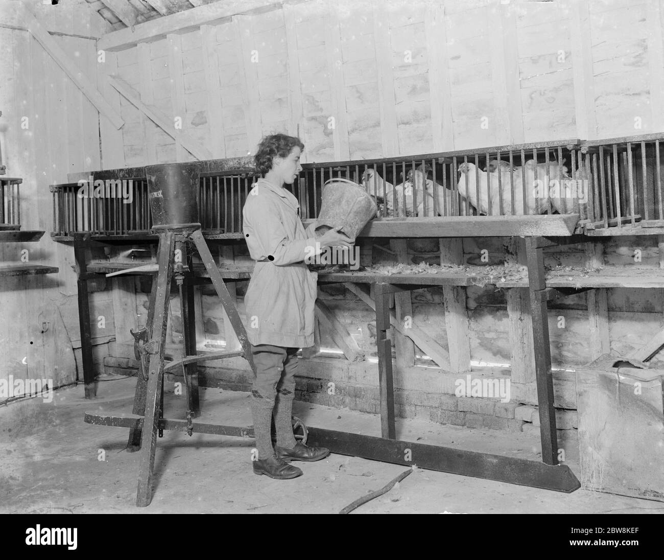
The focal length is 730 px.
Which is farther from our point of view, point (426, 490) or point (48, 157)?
point (48, 157)

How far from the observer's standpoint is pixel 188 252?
462cm

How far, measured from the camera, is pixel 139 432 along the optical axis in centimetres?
465

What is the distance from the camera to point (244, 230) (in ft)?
13.4

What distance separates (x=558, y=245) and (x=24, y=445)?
3678 millimetres

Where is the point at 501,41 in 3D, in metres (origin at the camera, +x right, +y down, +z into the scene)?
(1.03, -1.45, 4.48)

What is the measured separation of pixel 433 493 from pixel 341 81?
2848 millimetres

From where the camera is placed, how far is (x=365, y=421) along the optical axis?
17.0ft

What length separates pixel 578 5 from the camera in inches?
165

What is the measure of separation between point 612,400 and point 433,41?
2499 millimetres

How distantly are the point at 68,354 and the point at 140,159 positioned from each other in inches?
73.4

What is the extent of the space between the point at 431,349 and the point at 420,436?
2.16 ft

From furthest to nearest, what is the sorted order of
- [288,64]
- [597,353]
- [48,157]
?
[48,157]
[288,64]
[597,353]

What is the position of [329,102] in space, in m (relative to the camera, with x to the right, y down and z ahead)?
(-0.02, -1.26, 5.23)

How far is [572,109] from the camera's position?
4.31 m

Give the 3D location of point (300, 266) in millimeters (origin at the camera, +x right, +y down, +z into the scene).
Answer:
(-175, -75, 4094)

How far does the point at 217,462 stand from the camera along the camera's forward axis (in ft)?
14.5

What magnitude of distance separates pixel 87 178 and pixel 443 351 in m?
3.39

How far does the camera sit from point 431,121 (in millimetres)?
4824

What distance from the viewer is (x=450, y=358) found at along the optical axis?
512cm

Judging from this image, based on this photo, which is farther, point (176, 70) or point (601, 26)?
point (176, 70)
